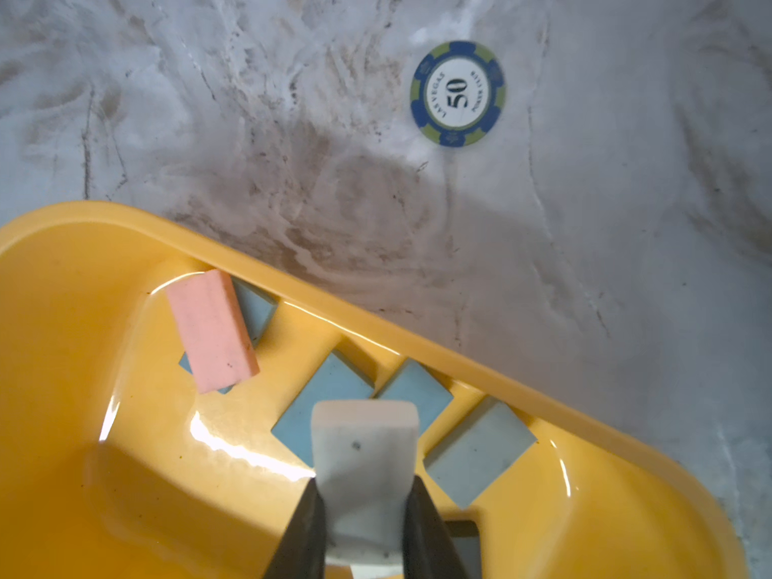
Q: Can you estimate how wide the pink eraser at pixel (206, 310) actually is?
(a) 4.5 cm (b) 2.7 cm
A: (b) 2.7 cm
